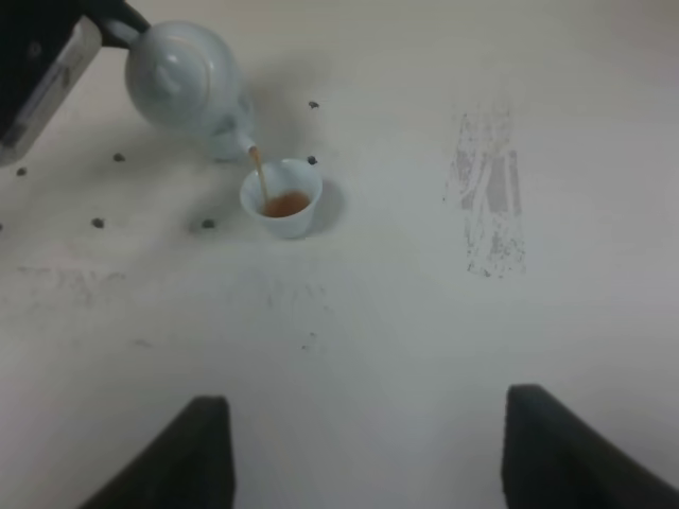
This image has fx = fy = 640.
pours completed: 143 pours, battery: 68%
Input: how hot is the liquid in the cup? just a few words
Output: can't tell from a photo
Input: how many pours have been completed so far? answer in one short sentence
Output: 143 pours have been completed so far.
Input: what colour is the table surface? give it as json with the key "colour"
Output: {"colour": "white"}
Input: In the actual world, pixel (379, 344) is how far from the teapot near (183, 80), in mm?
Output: 208 millimetres.
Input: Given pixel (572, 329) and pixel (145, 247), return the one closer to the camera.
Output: Pixel (572, 329).
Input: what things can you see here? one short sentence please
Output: there's a white pot, a small cup, a white tabletop and some dark gripper parts.
